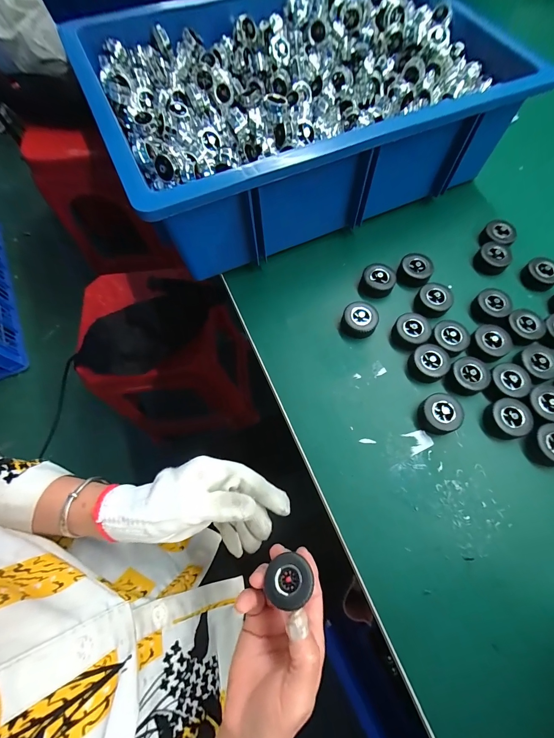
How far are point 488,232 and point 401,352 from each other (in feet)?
0.72

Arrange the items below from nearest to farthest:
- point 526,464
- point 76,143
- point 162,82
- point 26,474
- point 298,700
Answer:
point 298,700
point 526,464
point 26,474
point 162,82
point 76,143

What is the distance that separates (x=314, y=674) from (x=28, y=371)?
4.975ft

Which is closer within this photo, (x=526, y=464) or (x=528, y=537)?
(x=528, y=537)

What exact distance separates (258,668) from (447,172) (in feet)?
1.84

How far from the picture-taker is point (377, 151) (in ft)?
0.97

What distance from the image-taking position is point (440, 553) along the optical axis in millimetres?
227

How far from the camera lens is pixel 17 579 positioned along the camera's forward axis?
7.84 inches

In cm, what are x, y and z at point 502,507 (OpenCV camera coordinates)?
(20.4, 12.6, 24.1)

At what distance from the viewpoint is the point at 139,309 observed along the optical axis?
65.0 cm

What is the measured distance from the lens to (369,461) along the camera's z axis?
0.863 feet

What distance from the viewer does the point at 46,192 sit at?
3.748ft

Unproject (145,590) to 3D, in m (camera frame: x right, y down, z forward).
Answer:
(-0.130, 0.224, 0.288)

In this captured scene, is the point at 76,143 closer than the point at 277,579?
No

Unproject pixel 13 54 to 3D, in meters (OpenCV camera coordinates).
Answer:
(-0.961, -1.150, 1.248)

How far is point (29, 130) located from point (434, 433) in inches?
71.91

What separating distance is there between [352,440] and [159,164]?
0.32 m

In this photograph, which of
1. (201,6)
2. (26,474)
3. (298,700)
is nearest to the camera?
(298,700)

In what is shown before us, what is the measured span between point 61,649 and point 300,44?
0.66 metres

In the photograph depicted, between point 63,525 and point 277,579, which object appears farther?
point 63,525

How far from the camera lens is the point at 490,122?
34.6 centimetres

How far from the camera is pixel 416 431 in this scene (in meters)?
0.27

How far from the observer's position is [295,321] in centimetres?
33.5
